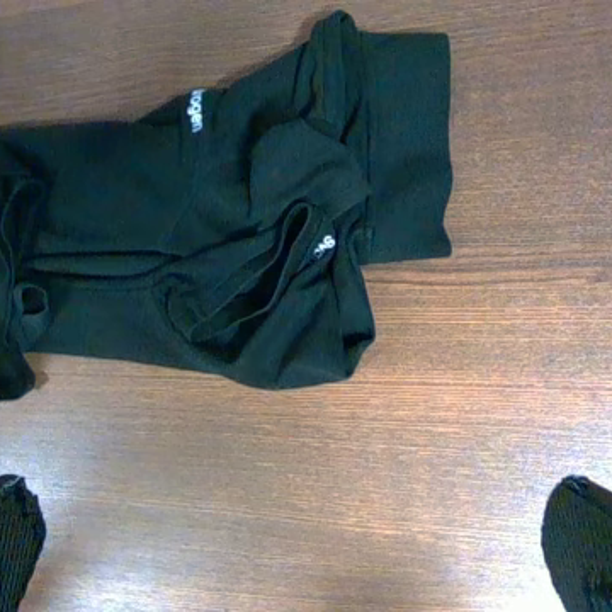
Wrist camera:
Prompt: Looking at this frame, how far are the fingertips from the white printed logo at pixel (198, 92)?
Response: 412 millimeters

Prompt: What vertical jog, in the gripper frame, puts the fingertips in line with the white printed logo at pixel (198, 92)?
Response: Up: 42 millimeters

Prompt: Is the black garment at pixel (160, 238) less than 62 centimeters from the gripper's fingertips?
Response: Yes

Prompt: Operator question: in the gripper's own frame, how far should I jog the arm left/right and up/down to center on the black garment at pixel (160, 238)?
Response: Left: 106 millimeters and down: 66 millimeters

